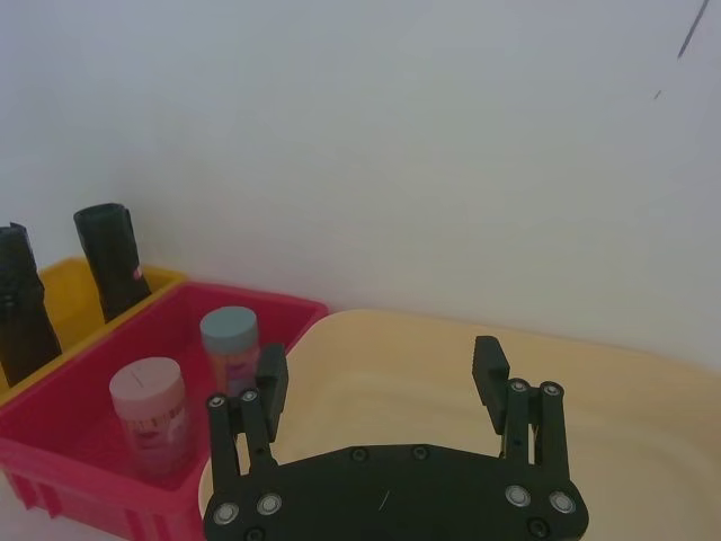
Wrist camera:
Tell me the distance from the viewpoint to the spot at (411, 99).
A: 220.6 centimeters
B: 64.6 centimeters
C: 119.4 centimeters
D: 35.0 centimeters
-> D
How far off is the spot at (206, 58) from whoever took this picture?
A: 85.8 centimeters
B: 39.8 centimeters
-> B
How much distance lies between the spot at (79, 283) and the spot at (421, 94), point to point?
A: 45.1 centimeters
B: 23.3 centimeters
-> A
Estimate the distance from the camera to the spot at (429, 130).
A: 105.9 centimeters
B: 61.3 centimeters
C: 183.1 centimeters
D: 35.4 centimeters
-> D
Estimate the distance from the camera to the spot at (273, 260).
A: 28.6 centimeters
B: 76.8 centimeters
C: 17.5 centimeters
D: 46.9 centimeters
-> D
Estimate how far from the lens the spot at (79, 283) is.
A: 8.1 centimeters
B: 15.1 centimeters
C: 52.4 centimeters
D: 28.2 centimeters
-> C
